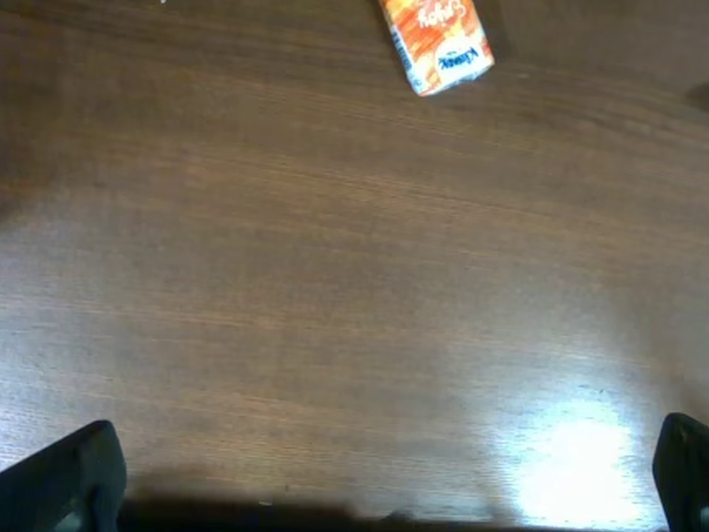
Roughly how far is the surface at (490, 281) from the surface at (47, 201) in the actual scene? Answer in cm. 31
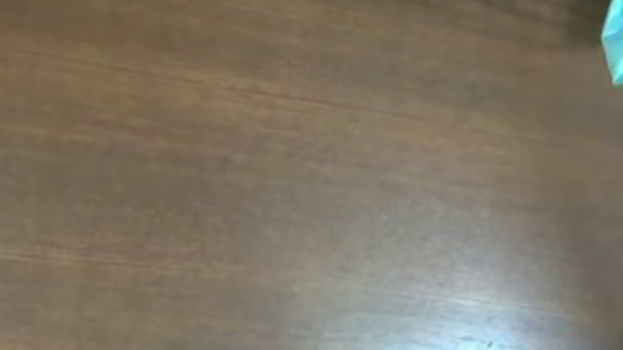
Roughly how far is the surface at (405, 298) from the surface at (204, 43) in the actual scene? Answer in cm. 19
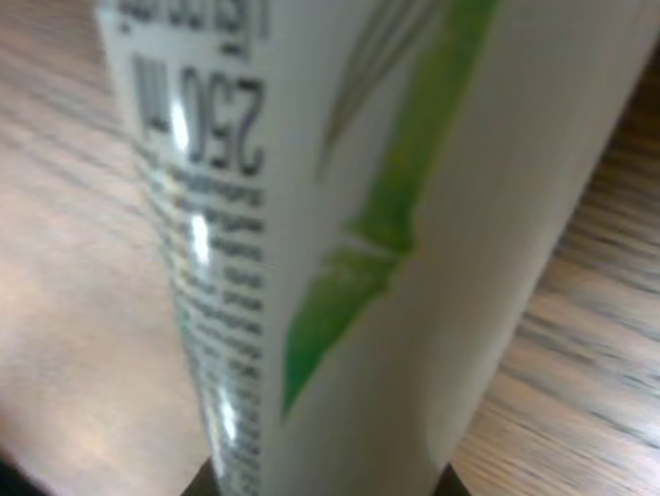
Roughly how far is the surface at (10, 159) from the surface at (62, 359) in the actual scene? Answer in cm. 10
